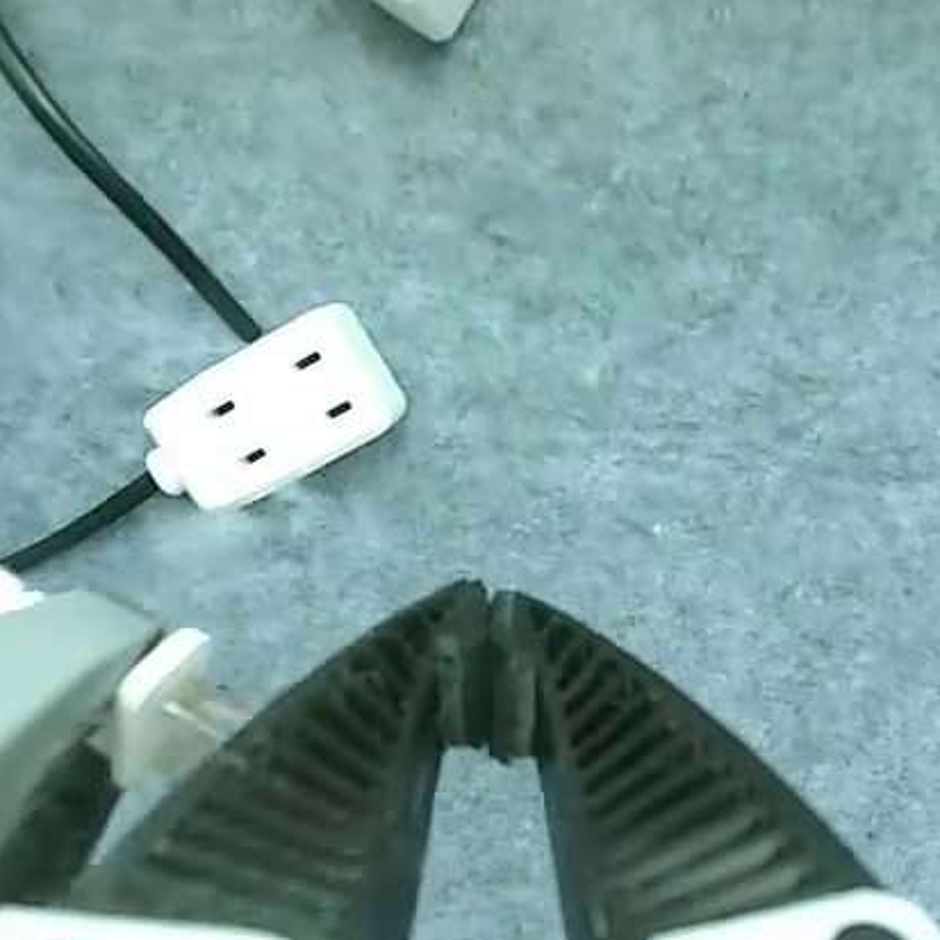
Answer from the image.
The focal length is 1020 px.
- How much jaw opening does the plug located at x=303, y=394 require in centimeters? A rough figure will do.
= 3
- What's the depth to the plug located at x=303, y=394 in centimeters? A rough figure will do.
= 21
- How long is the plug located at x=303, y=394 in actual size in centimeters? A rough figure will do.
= 6
